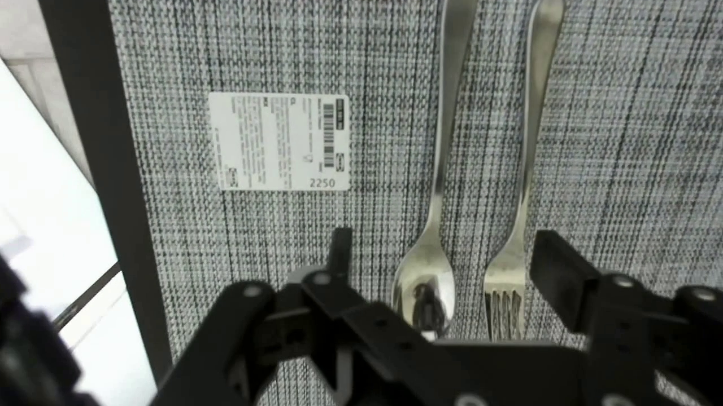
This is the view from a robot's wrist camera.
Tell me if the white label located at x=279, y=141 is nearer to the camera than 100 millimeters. No
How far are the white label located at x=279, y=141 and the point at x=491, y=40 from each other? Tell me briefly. approx 102 millimeters
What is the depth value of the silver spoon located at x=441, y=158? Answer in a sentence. I'd estimate 194 millimeters.
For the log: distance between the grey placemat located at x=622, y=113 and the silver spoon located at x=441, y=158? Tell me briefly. Somewhere around 85 millimeters.
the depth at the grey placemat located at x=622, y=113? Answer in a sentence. It's 191 millimeters away.
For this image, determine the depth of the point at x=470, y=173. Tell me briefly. Maybe 198 millimeters.
